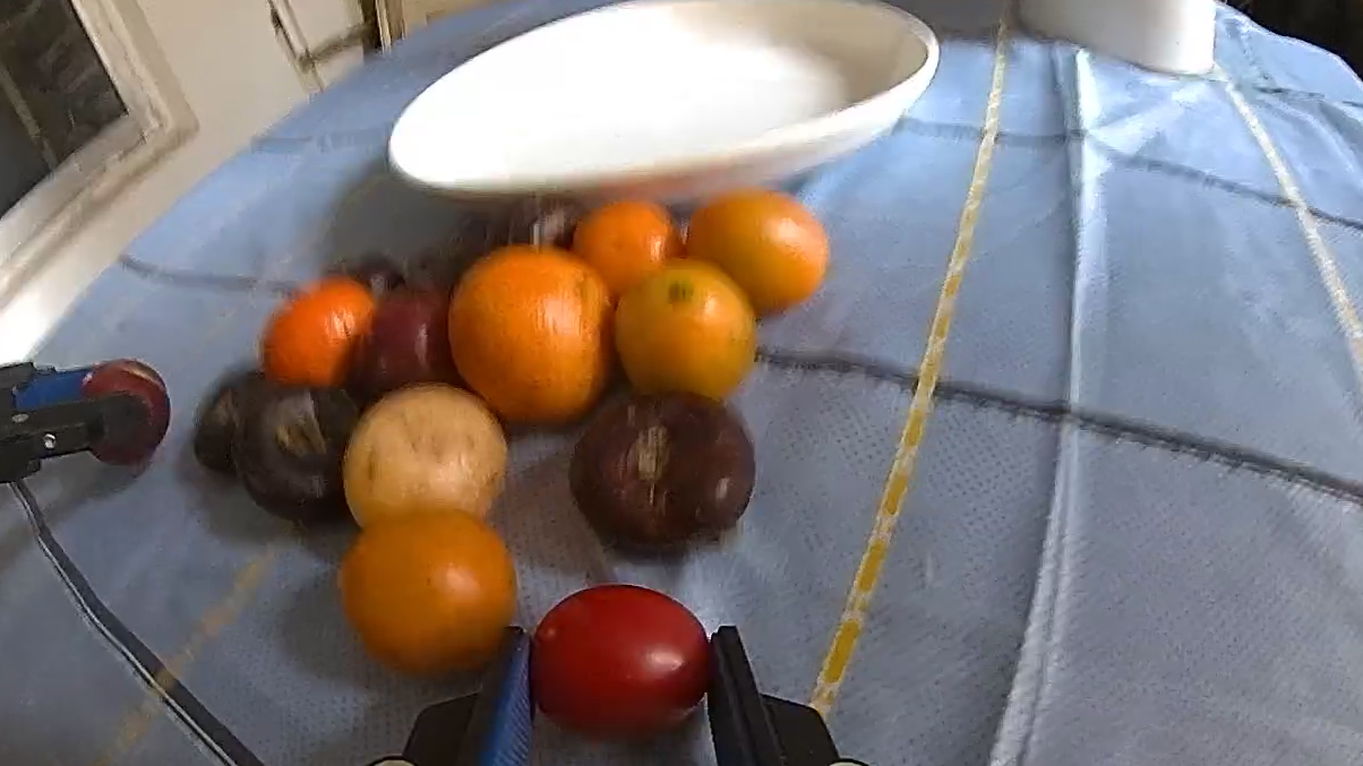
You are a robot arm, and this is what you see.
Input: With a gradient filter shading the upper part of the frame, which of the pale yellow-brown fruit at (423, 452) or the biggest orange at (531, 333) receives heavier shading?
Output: the biggest orange
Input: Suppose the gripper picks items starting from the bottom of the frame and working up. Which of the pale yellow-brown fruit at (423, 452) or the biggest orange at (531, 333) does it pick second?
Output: the biggest orange
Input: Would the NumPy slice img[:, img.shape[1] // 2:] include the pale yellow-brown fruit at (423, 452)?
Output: no
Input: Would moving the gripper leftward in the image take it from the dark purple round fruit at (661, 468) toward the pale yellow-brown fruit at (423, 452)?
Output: yes
